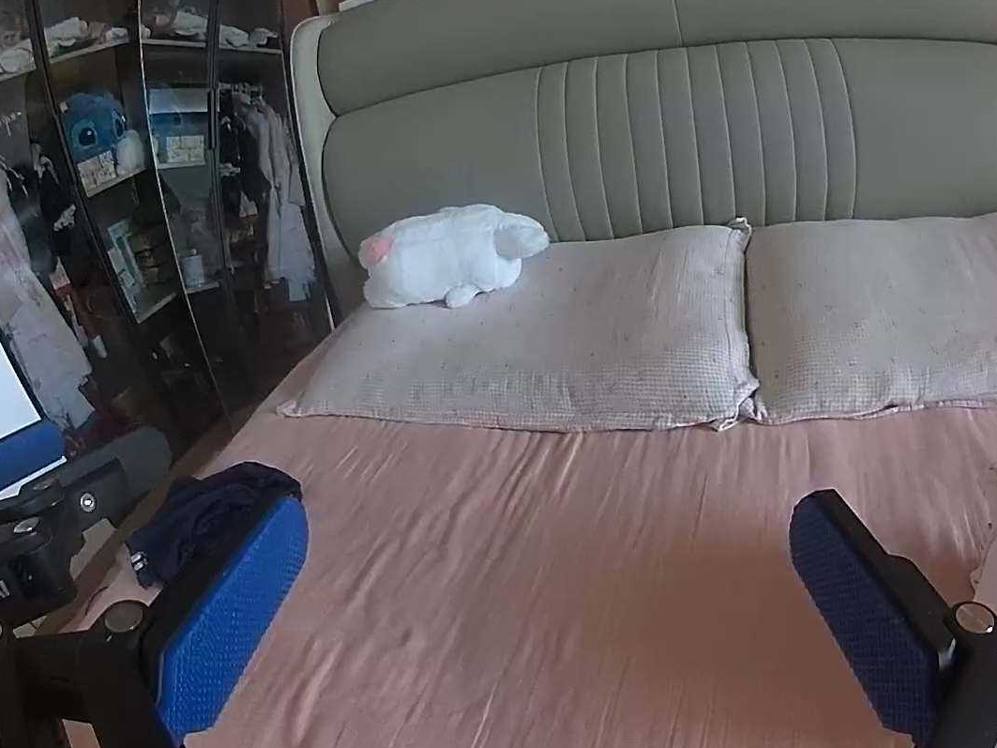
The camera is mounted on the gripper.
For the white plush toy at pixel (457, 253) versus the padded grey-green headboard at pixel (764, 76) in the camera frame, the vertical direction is down.
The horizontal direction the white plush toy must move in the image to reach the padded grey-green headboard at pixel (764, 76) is right.
